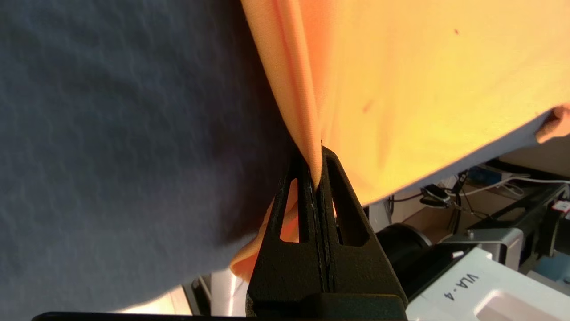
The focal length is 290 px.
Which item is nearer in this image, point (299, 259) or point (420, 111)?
point (299, 259)

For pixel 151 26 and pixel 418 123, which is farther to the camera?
pixel 418 123

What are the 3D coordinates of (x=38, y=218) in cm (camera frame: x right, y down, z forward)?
(-7.7, 1.7, 9.1)

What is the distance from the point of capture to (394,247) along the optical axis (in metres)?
0.480

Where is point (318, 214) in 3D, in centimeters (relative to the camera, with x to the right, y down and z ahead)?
(1.1, 1.6, 9.4)

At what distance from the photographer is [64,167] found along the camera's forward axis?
8.7 centimetres

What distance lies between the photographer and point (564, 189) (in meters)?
0.524

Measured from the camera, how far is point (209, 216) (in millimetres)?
124

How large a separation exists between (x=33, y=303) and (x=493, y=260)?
1.720 ft

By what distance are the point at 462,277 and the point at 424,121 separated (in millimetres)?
311

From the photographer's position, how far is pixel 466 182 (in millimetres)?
1373

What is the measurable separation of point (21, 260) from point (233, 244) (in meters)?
0.080

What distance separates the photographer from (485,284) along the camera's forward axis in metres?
0.361

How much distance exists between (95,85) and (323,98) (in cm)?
7.5

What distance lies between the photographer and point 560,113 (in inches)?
13.13

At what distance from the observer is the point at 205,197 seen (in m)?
0.117

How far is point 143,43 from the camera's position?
0.082 meters

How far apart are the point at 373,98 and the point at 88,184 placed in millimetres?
119

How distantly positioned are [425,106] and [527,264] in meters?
0.541

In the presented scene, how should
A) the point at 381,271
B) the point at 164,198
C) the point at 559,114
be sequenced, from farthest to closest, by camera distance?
1. the point at 559,114
2. the point at 164,198
3. the point at 381,271

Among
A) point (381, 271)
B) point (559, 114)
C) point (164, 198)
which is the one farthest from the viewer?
point (559, 114)

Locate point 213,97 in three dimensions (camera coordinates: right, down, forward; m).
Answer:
(-0.023, -0.023, 0.098)

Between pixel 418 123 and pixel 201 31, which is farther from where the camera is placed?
pixel 418 123
